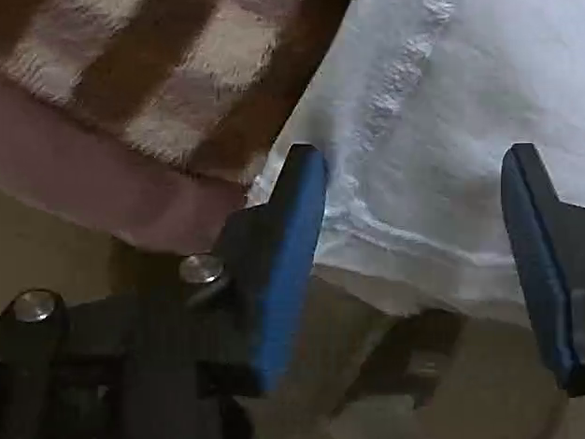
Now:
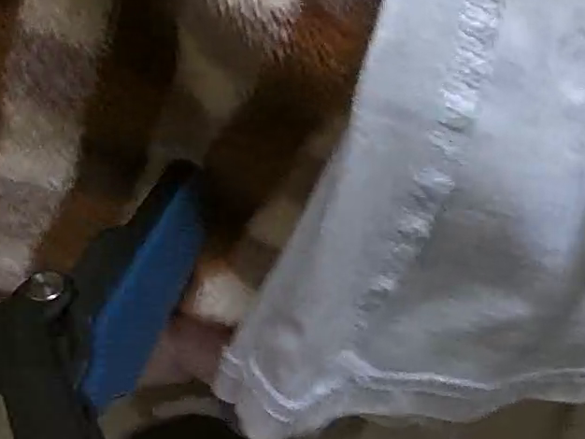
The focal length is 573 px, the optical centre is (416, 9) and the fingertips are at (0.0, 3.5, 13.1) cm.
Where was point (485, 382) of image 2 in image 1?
[469, 252]
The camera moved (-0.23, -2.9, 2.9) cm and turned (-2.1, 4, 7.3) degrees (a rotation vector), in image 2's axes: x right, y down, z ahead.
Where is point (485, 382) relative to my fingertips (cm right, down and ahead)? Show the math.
In image 1: (469, 252)
Lens distortion: too large to triangulate
Estimated depth: about 11.4 cm
Right of the camera: about 1.6 cm
Down from the camera: about 8.8 cm
Offset = (right, down, depth) - fingertips = (1.6, 8.8, 11.4) - (0.0, 3.5, 13.1) = (1.6, 5.3, -1.7) cm
Between the fingers? no
